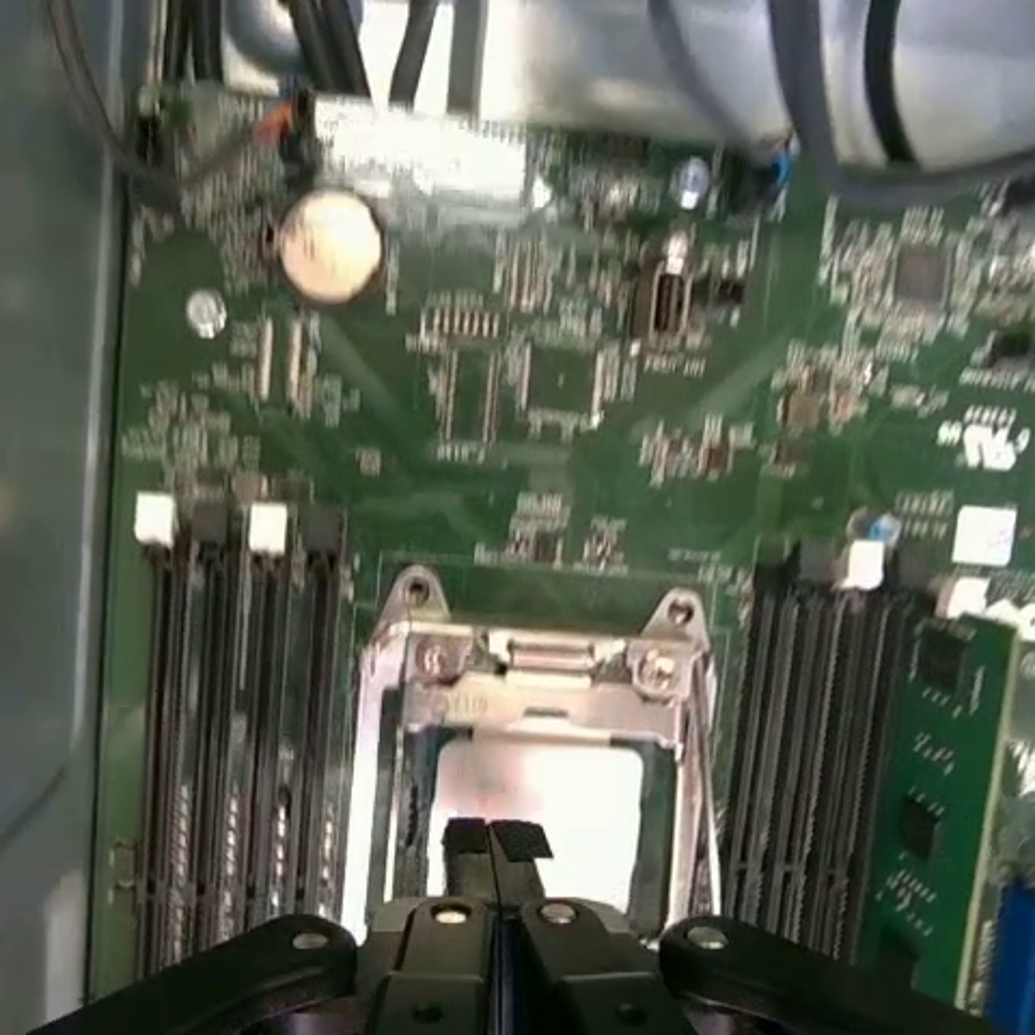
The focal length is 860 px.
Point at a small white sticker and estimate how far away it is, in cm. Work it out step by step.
Position in the image: (984, 540)
Opposite edges: (981, 566), (987, 508)
Size in the image = sqrt((987 - 981)^2 + (566 - 508)^2) = 58 px
Real size ≈ 1.3 cm
Distance = focal length * real size / size in the image = 860 * 1.3 / 58 = 19.3 cm
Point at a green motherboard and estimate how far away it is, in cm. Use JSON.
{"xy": [615, 376], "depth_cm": 17.8}
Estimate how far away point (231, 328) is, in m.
0.172
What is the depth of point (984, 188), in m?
0.180
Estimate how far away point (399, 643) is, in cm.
17.7
